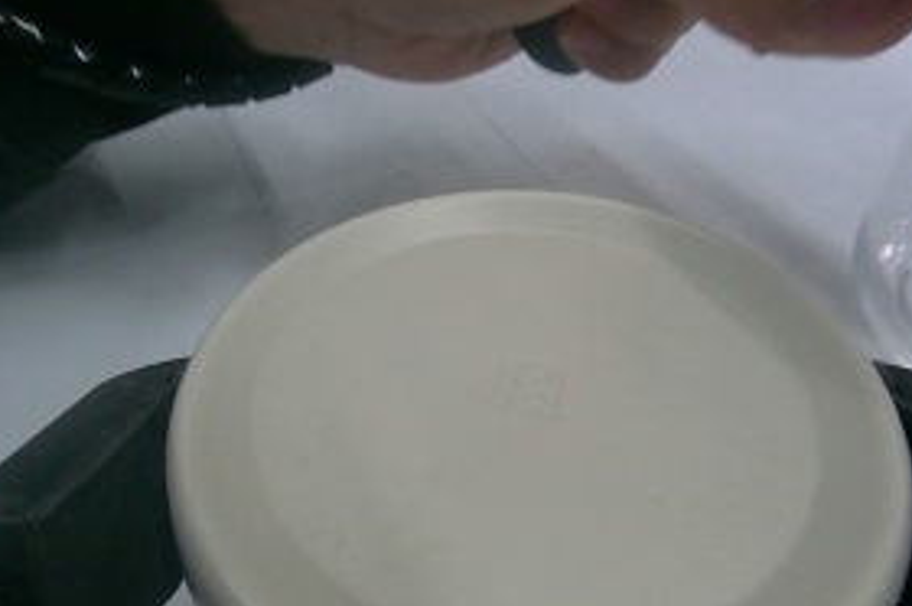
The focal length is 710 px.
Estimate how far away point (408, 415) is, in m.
0.07
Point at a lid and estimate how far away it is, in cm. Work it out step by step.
Location: (529, 451)
Edge pixels: (167, 467), (910, 467)
Size in pixels = 910 − 167 = 743 px
Real size ≈ 7.2 cm
Depth = focal length × real size ÷ size in pixels = 710 × 7.2 ÷ 743 = 6.9 cm
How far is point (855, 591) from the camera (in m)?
0.06
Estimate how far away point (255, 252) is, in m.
0.22
